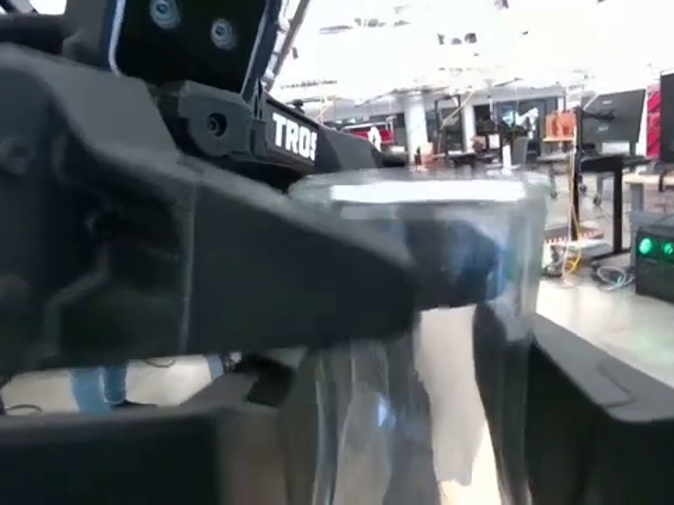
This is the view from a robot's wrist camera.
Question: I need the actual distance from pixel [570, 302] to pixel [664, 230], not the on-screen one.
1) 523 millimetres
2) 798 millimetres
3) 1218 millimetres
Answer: 2) 798 millimetres

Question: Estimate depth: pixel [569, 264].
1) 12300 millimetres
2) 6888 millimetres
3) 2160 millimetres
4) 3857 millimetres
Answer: 4) 3857 millimetres

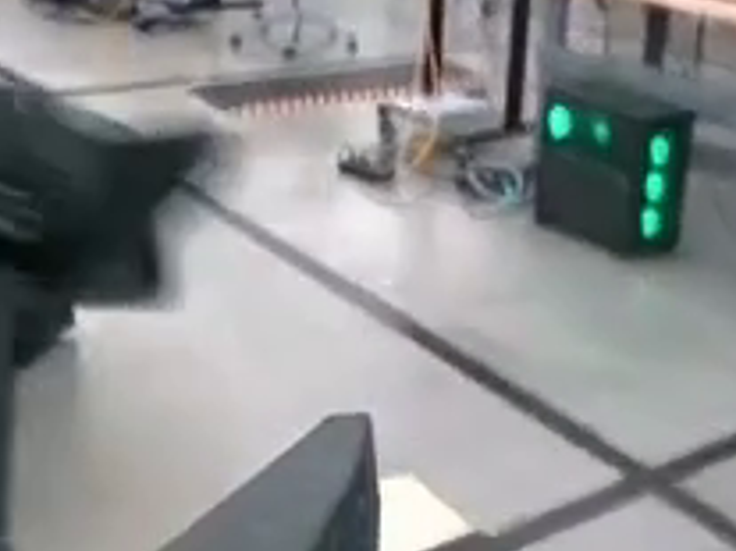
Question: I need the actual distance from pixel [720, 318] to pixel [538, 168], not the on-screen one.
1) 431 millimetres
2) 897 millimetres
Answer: 2) 897 millimetres

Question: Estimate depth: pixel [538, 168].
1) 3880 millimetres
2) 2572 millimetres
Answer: 1) 3880 millimetres

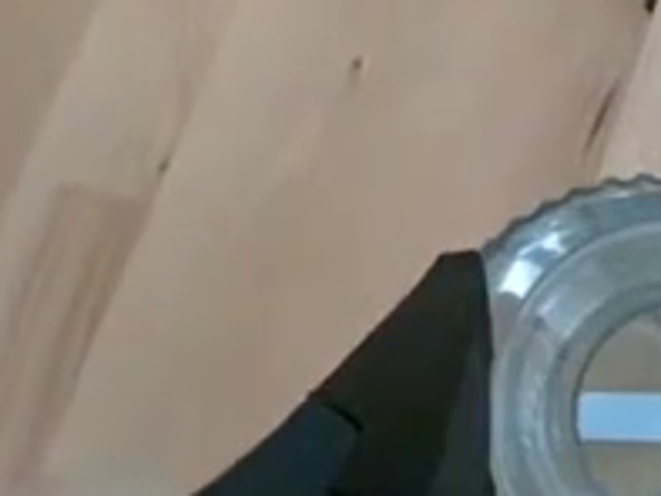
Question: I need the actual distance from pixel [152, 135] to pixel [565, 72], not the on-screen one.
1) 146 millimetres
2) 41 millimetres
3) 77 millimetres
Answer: 1) 146 millimetres

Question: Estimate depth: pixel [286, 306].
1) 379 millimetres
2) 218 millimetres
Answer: 1) 379 millimetres

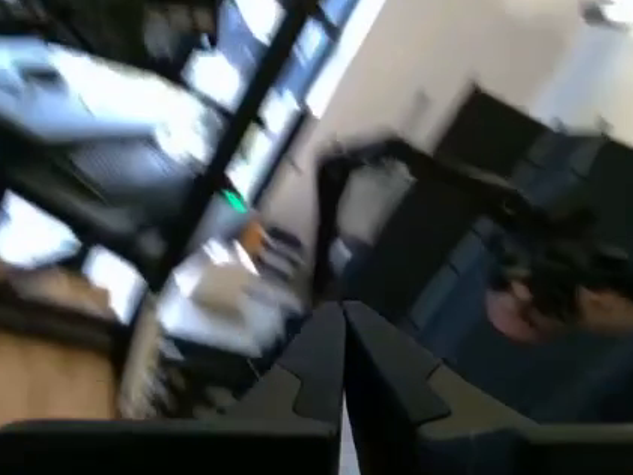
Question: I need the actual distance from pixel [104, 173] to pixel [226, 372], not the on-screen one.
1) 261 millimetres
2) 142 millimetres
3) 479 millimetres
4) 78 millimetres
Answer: 3) 479 millimetres

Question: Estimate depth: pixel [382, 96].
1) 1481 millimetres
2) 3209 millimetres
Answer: 2) 3209 millimetres

